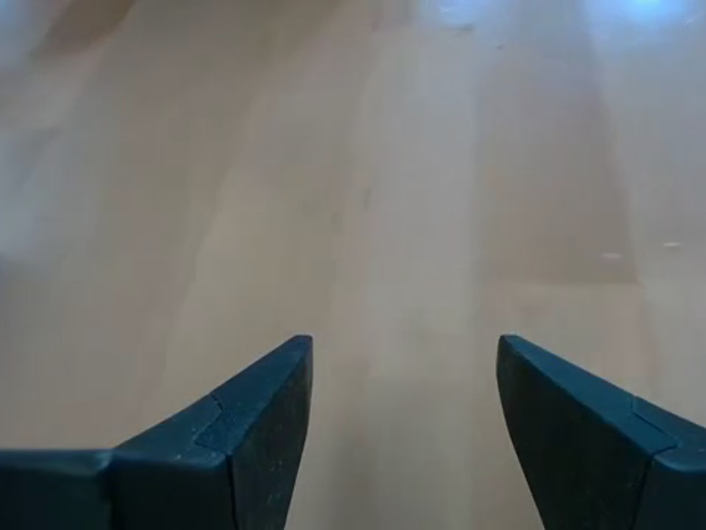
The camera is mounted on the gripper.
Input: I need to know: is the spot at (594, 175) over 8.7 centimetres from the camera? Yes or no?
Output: yes
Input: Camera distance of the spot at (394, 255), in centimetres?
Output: ~15.5 centimetres
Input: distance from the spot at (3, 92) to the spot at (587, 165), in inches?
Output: ~11.0 inches
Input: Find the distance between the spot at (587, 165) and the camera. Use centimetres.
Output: ~16.0 centimetres
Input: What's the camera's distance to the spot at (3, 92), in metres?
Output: ~0.246 metres
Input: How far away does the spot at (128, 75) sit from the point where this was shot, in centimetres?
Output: ~23.5 centimetres
